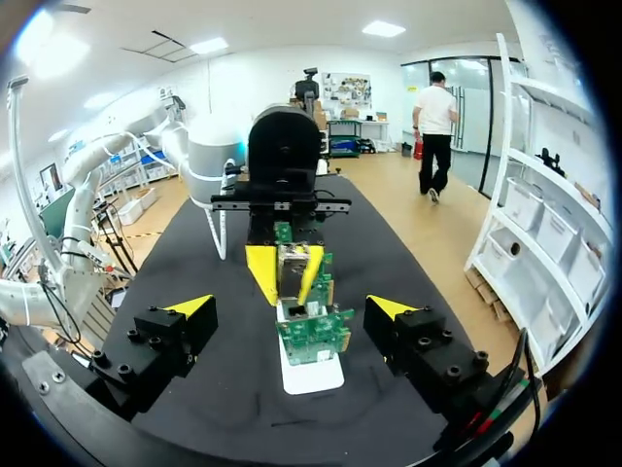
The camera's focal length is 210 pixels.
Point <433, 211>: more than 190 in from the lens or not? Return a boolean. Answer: false
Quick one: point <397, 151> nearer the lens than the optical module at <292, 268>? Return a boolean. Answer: false
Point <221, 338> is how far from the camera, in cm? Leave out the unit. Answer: 28.2
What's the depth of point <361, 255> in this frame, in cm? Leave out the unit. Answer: 42.6
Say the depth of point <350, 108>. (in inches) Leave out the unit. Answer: 153.3
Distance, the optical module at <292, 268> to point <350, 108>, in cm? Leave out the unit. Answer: 474.0
